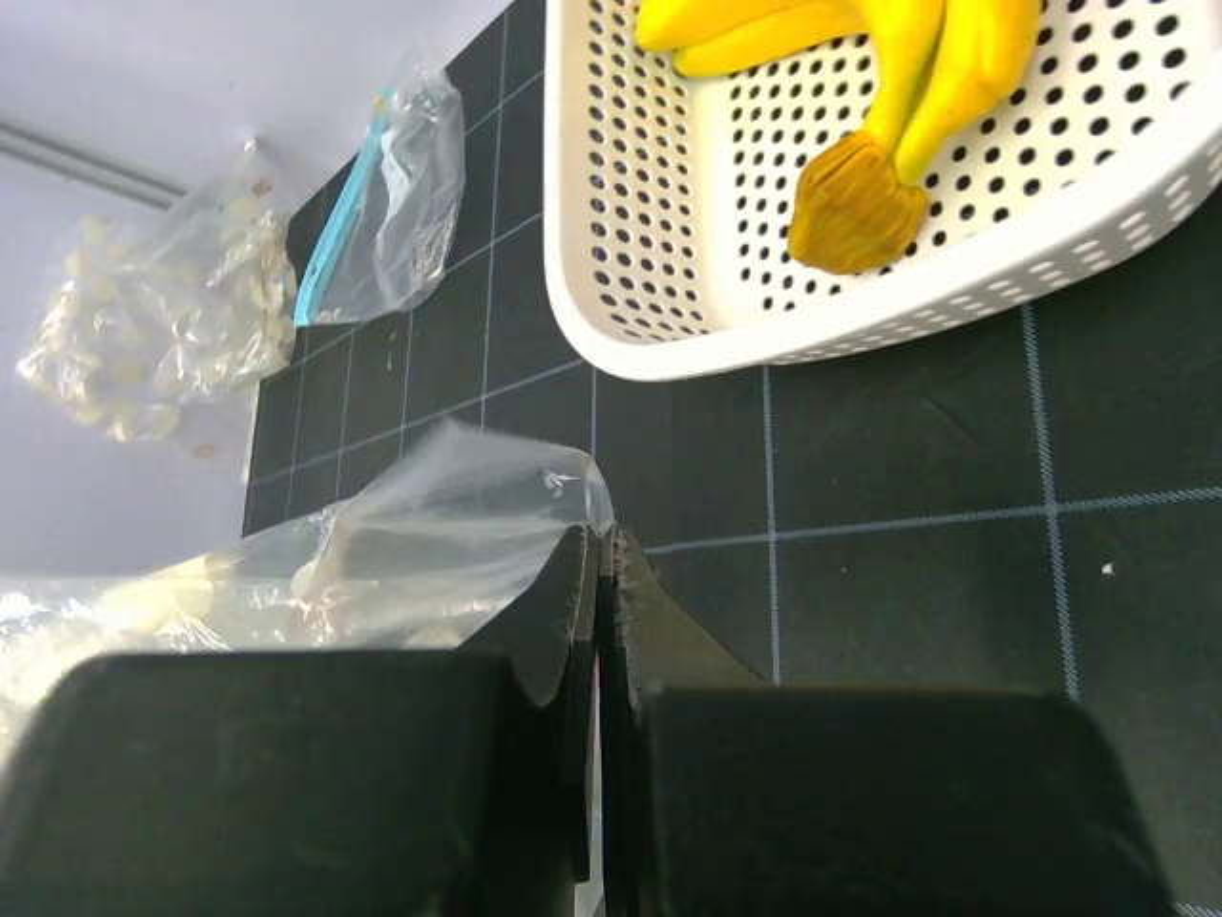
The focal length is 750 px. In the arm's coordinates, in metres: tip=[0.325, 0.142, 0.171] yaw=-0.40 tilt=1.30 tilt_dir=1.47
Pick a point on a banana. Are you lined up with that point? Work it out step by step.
Banana: pixel (783, 33)
Going straight down, the gripper lands at: (941, 605)
Error right in the image ≈ -0.019 m
Error up in the image ≈ 0.233 m
Image right, in the arm's axes = (cos(yaw), sin(yaw)) = (cos(-0.40), sin(-0.40)) = (0.921, -0.389)
Image up, in the arm's axes = (-sin(yaw), cos(yaw)) = (0.389, 0.921)
Move = error right * image right + error up * image up = -0.019 * (0.921, -0.389) + 0.233 * (0.389, 0.921) = (0.073, 0.222) m
Goal = tip + move = (0.325, 0.142) + (0.073, 0.222) = (0.398, 0.364) m
Distance to move = sqrt(0.073^2 + 0.222^2) = 0.234 m
Lined up (within 0.02 m)? 0.234 >= 0.02, so no
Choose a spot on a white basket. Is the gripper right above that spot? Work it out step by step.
White basket: pixel (669, 170)
Going straight down, the gripper lands at: (941, 605)
Error right in the image ≈ -0.085 m
Error up in the image ≈ 0.201 m
Image right, in the arm's axes = (cos(yaw), sin(yaw)) = (cos(-0.40), sin(-0.40)) = (0.921, -0.389)
Image up, in the arm's axes = (-sin(yaw), cos(yaw)) = (0.389, 0.921)
Move = error right * image right + error up * image up = -0.085 * (0.921, -0.389) + 0.201 * (0.389, 0.921) = (0.000, 0.218) m
Goal = tip + move = (0.325, 0.142) + (0.000, 0.218) = (0.325, 0.360) m
Distance to move = sqrt(0.000^2 + 0.218^2) = 0.218 m
Lined up (within 0.02 m)? 0.218 >= 0.02, so no
